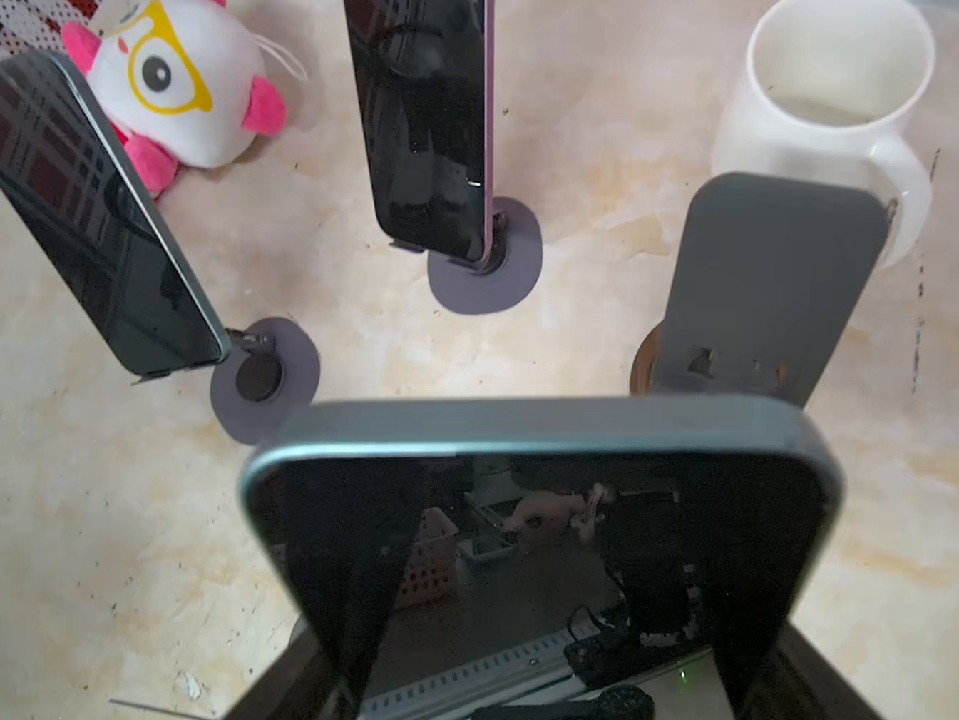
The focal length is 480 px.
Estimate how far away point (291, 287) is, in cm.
35.8
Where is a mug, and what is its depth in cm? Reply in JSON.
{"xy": [838, 70], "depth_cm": 26.4}
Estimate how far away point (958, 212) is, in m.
0.281
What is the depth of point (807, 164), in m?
0.233
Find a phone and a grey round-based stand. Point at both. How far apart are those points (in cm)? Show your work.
Phone: pixel (25, 111), depth ≈ 21.7 cm
Grey round-based stand: pixel (467, 290), depth ≈ 32.8 cm
Gap in the image plane ≈ 19.3 cm
Depth gap = 32.8 - 21.7 = 11.1 cm
Total distance = sqrt(gap in the image plane^2 + depth gap^2) = sqrt(19.3^2 + 11.1^2) = 22.3 cm
